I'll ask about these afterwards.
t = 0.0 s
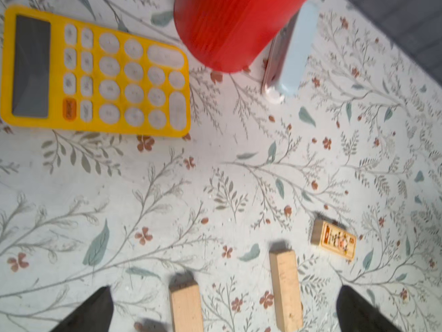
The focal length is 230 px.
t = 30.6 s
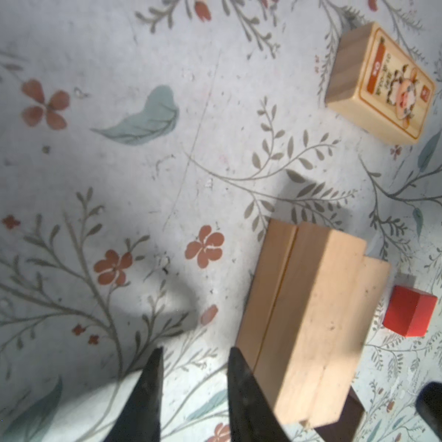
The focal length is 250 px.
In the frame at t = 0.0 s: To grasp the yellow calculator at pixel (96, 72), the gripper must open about 86 mm.
